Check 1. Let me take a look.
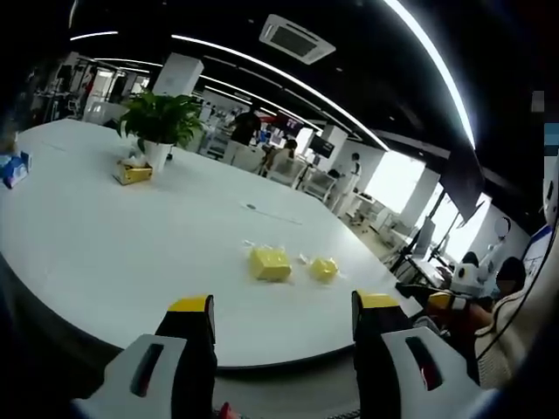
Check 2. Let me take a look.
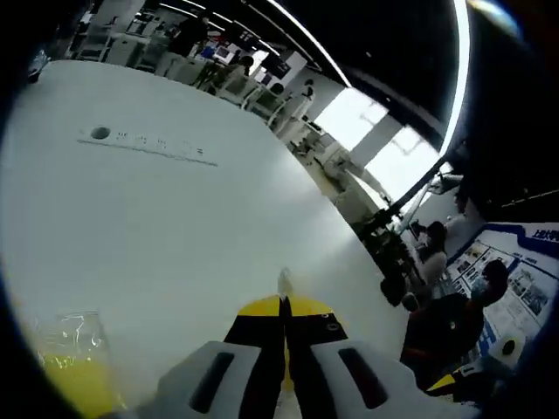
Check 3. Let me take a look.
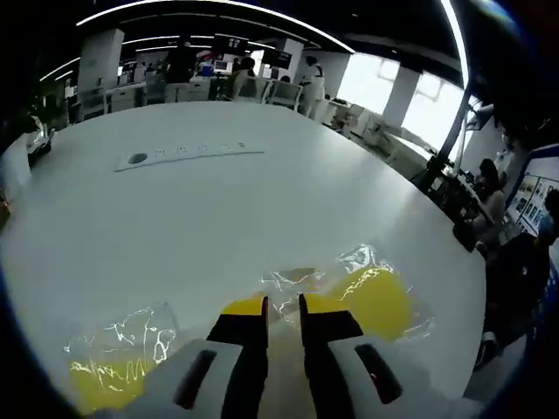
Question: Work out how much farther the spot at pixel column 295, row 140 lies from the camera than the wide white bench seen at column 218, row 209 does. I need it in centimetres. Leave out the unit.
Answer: 26.1

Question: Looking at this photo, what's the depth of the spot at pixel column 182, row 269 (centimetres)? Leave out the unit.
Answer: 14.2

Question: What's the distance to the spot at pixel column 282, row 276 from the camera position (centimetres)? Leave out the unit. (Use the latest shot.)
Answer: 16.5

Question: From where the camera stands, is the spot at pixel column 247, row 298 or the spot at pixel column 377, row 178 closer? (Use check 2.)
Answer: spot at pixel column 247, row 298

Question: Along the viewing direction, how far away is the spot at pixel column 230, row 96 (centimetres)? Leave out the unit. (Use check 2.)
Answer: 201.6

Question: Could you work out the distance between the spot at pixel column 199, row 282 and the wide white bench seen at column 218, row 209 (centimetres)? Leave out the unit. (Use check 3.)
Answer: 9.5

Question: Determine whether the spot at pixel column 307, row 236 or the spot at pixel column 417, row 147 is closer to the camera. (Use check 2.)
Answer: spot at pixel column 307, row 236

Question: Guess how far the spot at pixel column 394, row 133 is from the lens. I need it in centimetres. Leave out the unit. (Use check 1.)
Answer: 418.5

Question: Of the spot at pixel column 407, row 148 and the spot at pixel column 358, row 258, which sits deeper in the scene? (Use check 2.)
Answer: spot at pixel column 407, row 148

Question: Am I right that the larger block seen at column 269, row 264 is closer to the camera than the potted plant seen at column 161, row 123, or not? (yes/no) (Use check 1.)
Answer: Yes.

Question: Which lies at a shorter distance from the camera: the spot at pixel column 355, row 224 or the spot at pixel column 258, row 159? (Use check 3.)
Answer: spot at pixel column 355, row 224

